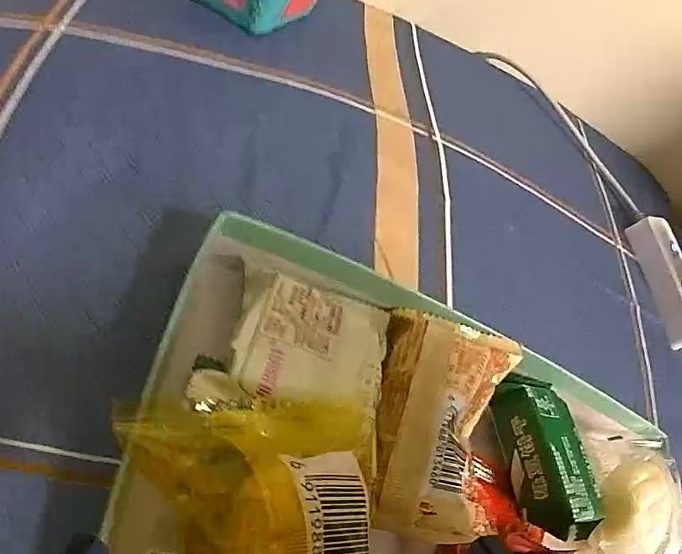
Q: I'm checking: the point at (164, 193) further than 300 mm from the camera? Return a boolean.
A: false
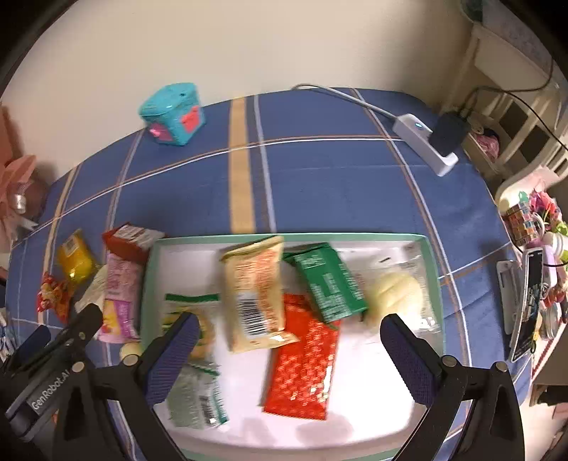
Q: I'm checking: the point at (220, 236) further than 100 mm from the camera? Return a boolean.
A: true
